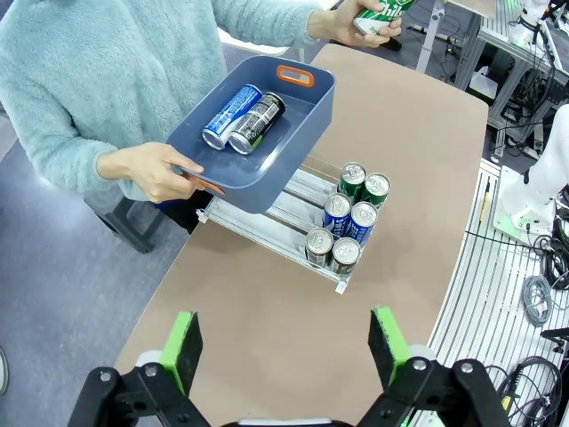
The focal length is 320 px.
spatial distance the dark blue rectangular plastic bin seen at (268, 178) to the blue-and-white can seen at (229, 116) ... 0.157 m
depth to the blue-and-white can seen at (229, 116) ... 0.534 m
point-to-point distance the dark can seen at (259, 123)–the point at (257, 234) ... 0.285 m
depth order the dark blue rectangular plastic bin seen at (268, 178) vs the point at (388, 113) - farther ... the point at (388, 113)
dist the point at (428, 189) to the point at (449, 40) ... 2.372 m
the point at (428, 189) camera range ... 0.753 m
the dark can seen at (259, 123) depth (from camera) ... 0.525 m
